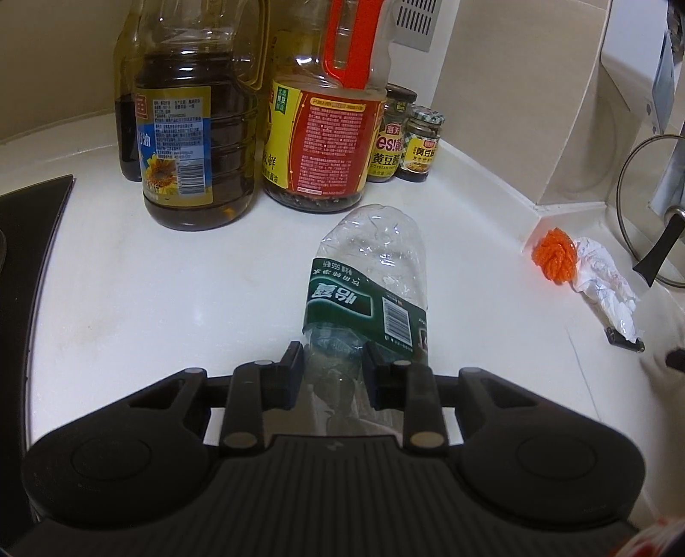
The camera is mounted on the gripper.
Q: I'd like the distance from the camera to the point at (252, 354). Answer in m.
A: 0.188 m.
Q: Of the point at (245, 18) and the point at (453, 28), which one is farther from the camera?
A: The point at (453, 28).
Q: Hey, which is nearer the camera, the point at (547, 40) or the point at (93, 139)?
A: The point at (547, 40).
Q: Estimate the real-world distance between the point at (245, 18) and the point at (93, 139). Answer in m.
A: 0.332 m.
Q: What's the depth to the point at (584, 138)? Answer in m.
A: 0.280 m.
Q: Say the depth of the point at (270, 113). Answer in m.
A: 0.265 m.
